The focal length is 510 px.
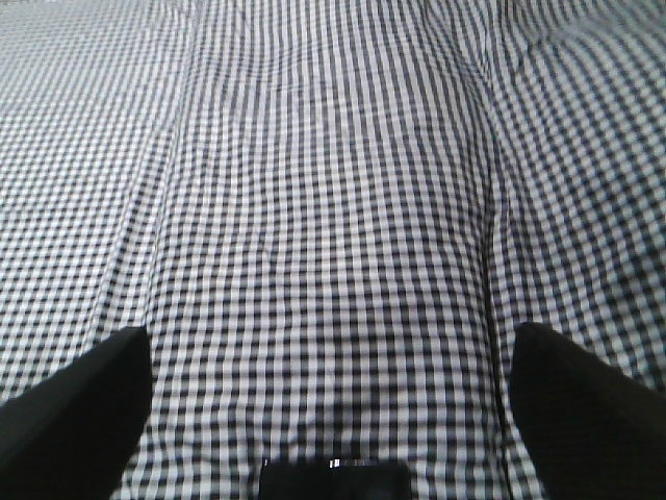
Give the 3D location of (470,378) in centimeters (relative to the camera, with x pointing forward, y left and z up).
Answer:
(60.9, -15.8, -16.9)

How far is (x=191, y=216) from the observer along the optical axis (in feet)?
2.62

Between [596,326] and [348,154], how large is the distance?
0.42m

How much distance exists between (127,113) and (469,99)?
26.80 inches

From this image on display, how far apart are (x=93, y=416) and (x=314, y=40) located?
3.350 feet

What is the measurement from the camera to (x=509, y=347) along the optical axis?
67.3 cm

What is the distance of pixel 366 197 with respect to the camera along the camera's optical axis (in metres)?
0.76

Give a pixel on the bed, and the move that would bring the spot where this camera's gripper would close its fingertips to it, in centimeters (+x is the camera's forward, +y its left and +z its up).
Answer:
[333, 188], offset (66.4, 0.3, 10.1)

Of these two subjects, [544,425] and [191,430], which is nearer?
[544,425]

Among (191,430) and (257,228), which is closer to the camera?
(191,430)

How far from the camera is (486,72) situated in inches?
37.24

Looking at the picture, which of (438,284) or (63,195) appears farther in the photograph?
(63,195)

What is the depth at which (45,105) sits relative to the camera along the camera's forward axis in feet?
3.63

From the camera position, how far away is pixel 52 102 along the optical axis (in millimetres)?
1111

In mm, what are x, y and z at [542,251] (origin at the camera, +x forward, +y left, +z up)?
(750, -298, -24)

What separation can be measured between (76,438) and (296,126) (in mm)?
826

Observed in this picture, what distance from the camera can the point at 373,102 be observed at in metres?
0.89

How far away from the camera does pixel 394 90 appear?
2.941 ft
